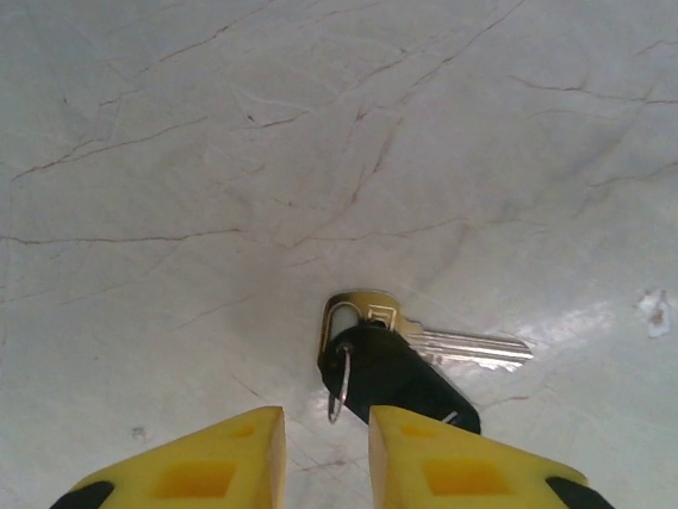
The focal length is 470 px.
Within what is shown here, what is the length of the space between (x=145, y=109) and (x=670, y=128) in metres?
0.120

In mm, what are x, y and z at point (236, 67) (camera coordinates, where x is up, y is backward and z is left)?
(42, -104, 23)

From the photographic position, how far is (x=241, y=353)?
0.388 feet

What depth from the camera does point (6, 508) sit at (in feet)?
0.419

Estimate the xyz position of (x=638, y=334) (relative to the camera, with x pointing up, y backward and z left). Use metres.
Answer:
(-0.020, -0.118, -0.074)

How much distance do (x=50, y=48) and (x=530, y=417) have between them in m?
0.147

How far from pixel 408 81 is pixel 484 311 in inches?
2.27

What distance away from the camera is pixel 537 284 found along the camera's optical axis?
0.115 meters

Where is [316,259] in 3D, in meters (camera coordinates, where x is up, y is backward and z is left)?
(-0.001, -0.113, 0.006)

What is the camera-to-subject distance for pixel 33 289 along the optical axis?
0.114 m

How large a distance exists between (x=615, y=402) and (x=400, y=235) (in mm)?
72

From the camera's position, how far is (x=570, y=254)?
0.373ft

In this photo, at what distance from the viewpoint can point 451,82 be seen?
10.5 cm

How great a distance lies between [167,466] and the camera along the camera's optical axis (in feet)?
0.222

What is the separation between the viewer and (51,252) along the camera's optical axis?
4.43 inches

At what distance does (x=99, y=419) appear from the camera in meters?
0.122

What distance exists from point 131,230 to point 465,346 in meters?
0.087

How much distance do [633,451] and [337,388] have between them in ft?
0.266
